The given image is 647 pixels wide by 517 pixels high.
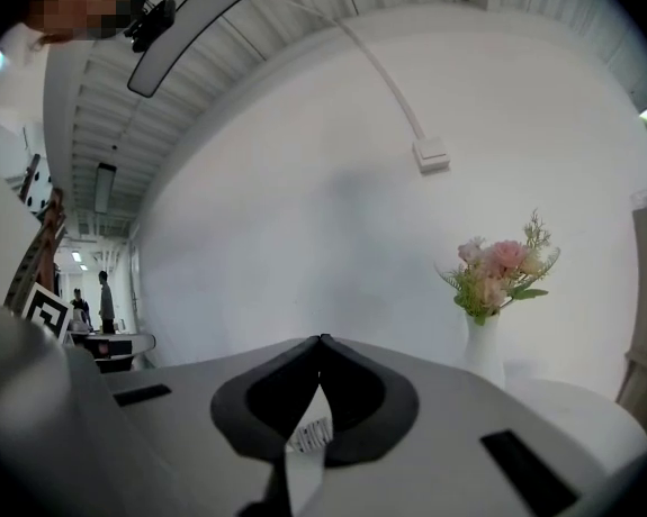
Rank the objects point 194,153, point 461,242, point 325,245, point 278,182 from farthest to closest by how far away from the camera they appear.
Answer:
point 194,153
point 278,182
point 325,245
point 461,242

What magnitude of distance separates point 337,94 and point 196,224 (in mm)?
1010

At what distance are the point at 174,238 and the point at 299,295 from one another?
115.5 centimetres

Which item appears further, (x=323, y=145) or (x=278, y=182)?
(x=278, y=182)

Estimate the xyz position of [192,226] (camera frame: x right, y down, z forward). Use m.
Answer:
(-0.815, -0.193, 0.895)

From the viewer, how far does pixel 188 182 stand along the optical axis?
96.9 centimetres

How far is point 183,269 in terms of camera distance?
37.11 inches

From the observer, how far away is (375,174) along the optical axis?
46.6 cm

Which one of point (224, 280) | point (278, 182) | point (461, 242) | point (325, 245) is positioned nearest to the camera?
point (461, 242)

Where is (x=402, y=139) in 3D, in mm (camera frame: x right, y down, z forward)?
(244, -364, 428)

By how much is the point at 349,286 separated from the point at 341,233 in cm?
16.1

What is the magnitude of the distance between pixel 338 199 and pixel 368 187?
10.1 centimetres

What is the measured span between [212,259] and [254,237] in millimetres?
337

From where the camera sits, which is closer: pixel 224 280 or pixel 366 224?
pixel 366 224

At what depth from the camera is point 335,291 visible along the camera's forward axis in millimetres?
514

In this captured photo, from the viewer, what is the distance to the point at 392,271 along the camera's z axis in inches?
17.63

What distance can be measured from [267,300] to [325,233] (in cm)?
34.2

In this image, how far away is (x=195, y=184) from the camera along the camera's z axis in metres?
0.914

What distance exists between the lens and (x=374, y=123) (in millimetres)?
461

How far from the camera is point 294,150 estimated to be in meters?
0.588

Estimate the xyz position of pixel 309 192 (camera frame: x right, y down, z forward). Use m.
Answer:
(-0.046, -0.226, 0.556)

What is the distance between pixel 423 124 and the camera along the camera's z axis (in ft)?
1.301

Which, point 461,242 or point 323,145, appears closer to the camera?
point 461,242
